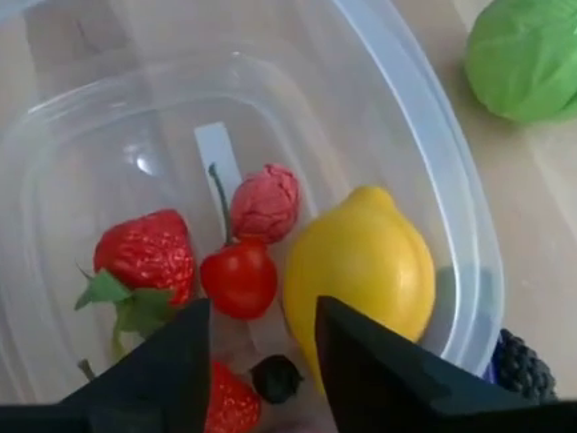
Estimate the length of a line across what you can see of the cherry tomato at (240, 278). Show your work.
Actual size ≈ 2.3 cm
Endpoints: (225, 246), (259, 315)
Apparent size = √((259 − 225)² + (315 − 246)²) = 77 px
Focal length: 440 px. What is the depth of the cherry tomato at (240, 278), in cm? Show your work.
Depth = focal length × actual size ÷ apparent size = 440 × 2.3 ÷ 77 = 13.1 cm
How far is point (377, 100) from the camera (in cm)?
17.6
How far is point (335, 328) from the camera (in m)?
0.09
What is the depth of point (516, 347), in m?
0.14
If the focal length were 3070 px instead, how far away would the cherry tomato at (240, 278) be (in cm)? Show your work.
Depth = focal length × actual size ÷ apparent size = 3070 × 2.3 ÷ 77 = 91.7 cm
